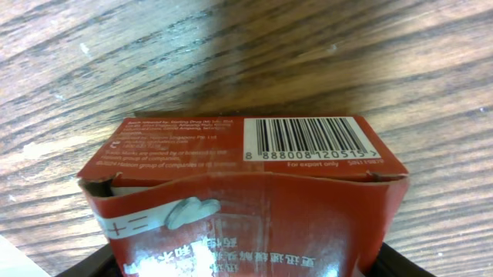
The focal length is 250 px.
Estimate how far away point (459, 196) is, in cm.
9.1
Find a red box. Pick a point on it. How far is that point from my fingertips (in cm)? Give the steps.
Where the fingertips would meet: pixel (243, 229), depth ≈ 9.5 cm
Red box: pixel (264, 198), depth ≈ 5.4 cm
Forward = object depth - fingertip depth = 5.4 - 9.5 = -4.1 cm
Right of the fingertips ≈ 0.5 cm
Down from the fingertips ≈ -2.1 cm
Straight-line distance = √(forward² + right² + down²) = √((-4.1)² + 0.5² + (-2.1)²) = 4.6 cm
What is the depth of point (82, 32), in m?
0.067
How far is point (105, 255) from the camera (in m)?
0.062
